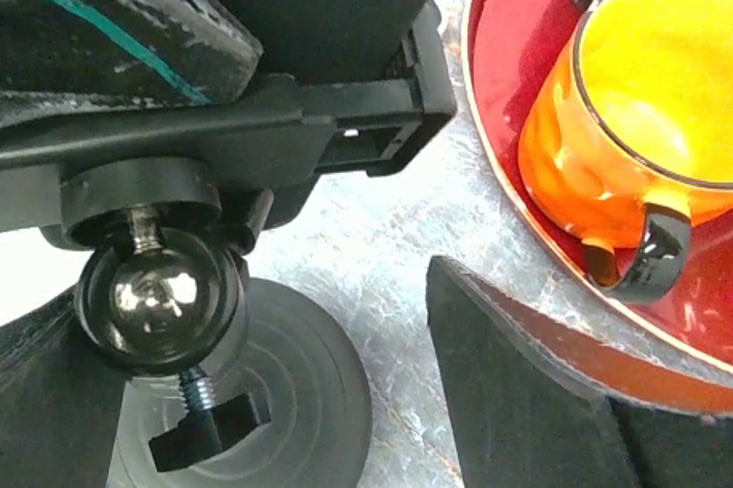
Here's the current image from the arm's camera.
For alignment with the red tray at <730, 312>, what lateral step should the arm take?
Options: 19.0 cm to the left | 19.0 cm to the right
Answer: 19.0 cm to the right
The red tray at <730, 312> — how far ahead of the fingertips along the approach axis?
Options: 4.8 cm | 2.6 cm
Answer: 4.8 cm
